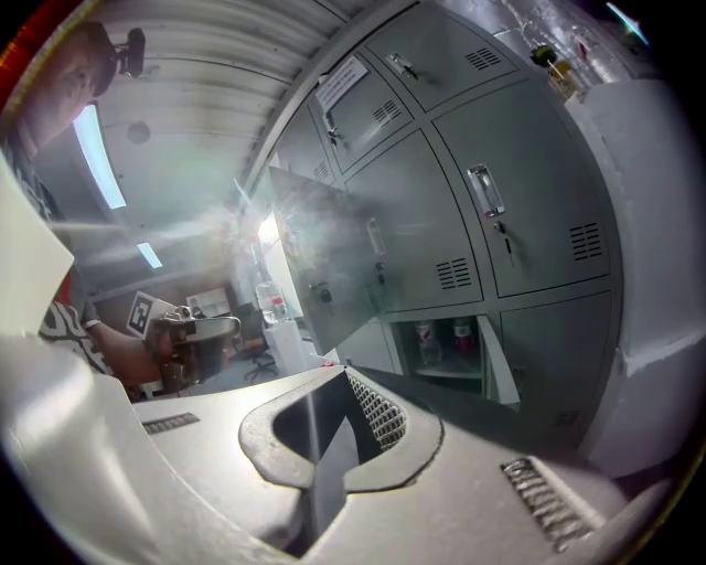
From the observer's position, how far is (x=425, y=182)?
32.7cm

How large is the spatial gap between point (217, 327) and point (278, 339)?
59.22 inches

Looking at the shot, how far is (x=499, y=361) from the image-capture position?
6.77 inches

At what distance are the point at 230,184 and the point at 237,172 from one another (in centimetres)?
27.0

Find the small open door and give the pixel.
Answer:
(500, 363)

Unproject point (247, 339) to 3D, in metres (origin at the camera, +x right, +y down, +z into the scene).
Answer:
(-1.760, 0.934, 2.511)

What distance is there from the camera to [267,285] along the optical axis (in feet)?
5.335

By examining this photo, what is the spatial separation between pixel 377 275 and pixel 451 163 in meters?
0.334

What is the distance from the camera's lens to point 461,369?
427 mm

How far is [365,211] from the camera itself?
1.485ft

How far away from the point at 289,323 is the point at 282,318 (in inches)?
3.66

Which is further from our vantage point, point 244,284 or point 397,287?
point 244,284

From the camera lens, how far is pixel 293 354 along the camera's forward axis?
1.590 meters

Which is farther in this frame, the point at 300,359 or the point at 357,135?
the point at 300,359

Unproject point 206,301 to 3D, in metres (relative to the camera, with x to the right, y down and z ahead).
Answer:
(-3.605, 0.430, 3.407)

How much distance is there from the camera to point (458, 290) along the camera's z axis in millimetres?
338

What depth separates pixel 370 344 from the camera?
565mm

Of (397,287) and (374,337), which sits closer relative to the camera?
(397,287)
